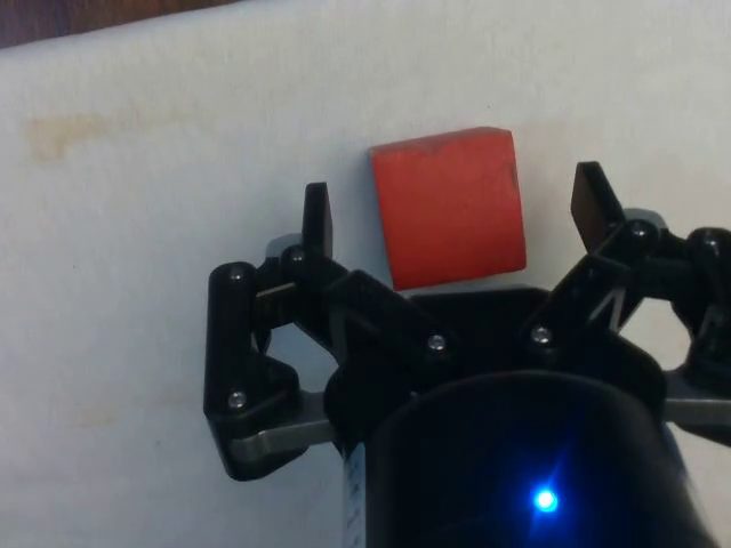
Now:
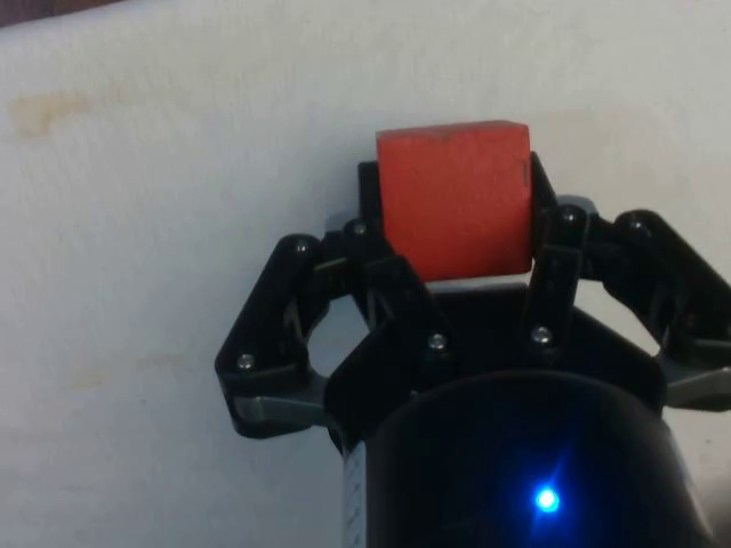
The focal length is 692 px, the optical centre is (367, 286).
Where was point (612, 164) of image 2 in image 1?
[652, 199]
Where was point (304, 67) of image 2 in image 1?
[333, 93]
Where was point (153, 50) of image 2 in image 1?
[176, 72]
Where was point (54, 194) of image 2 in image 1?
[67, 220]
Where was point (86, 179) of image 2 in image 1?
[102, 205]
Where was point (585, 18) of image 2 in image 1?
[627, 47]
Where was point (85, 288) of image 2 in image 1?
[97, 318]
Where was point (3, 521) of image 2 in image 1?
out of view
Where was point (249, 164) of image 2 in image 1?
[273, 192]
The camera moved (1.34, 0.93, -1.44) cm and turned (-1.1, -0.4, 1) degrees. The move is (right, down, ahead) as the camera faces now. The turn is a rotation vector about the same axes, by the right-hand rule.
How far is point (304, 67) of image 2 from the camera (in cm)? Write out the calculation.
Match in image 1: (333, 93)
Lens distortion: small
With the camera's turn undone = (333, 93) rotated by (1.1, 0.4, -1) degrees = (334, 79)
Disparity in x = 334 - 304 = 30 px
Pixels from centre = 334 - 367 = -33 px
Depth = (focal length * move right - pixels from centre * move ahead) / disparity = (692 * 1.34 - (-33) * (-1.44)) / 30 = (927.28 - 47.52) / 30 = 879.76 / 30 = 29.3 cm
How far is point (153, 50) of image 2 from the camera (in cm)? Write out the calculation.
Match in image 1: (176, 72)
Lens distortion: small
With the camera's turn undone = (176, 72) rotated by (1.1, 0.4, -1) degrees = (176, 61)
Disparity in x = 176 - 153 = 23 px
Pixels from centre = 176 - 367 = -191 px
Depth = (focal length * move right - pixels from centre * move ahead) / disparity = (692 * 1.34 - (-191) * (-1.44)) / 23 = (927.28 - 275.04) / 23 = 652.24 / 23 = 28.4 cm
